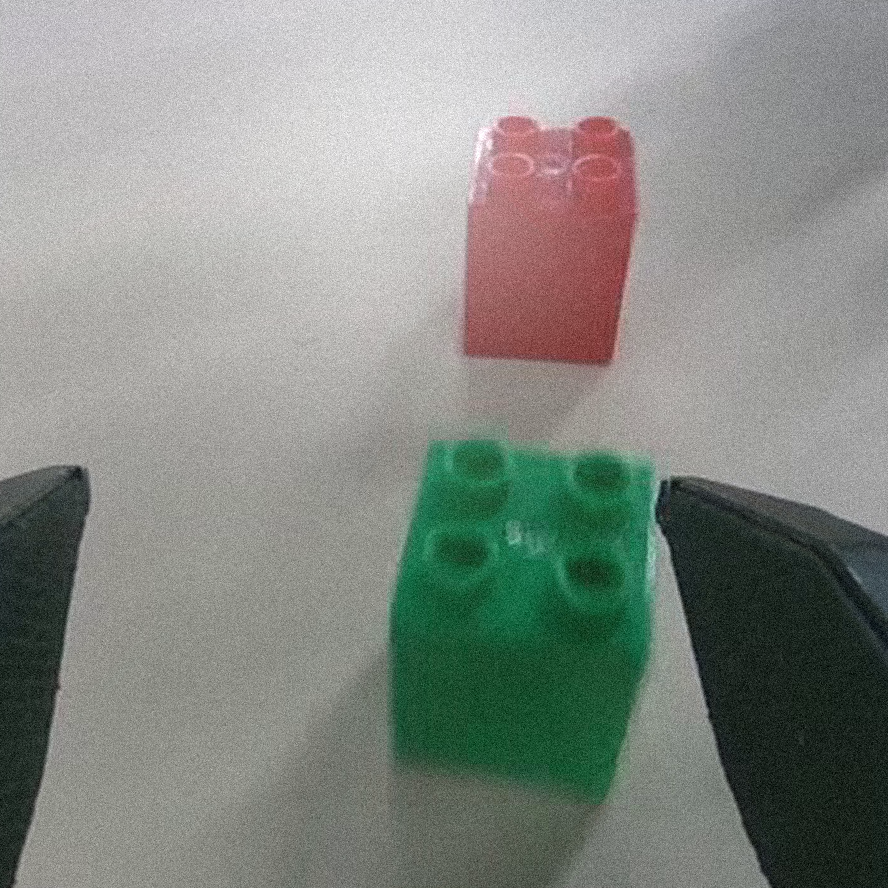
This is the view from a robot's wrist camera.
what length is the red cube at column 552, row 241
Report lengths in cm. ~4.7 cm
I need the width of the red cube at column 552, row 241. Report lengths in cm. ~3.1 cm
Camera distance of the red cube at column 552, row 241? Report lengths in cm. ~19.0 cm
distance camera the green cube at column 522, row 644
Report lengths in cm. ~12.1 cm
